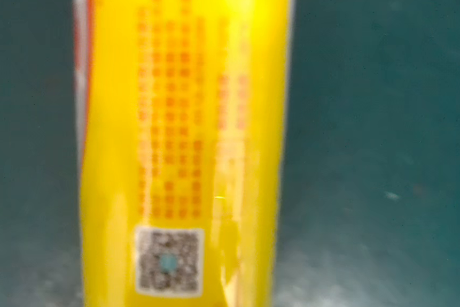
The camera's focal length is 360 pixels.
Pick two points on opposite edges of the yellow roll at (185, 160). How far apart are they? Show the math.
Physical size ≈ 3.9 cm
Edges: (80, 160), (280, 160)
Size in the image = 280 − 80 = 200 px
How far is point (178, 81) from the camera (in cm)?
6.1
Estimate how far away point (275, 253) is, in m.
0.094
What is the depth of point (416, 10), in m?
0.083
